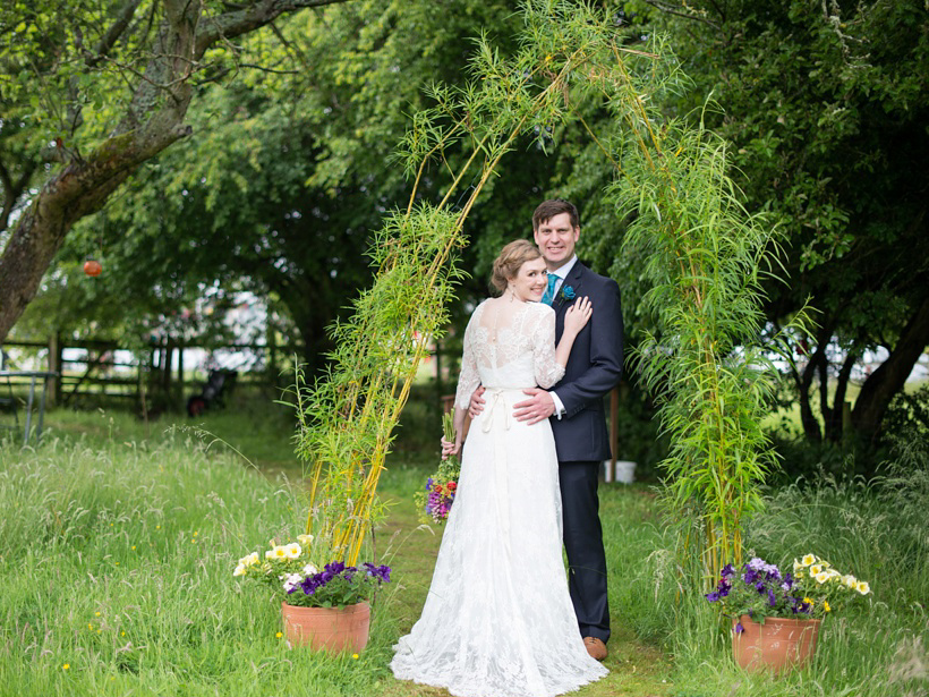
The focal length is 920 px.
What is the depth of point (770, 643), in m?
3.62
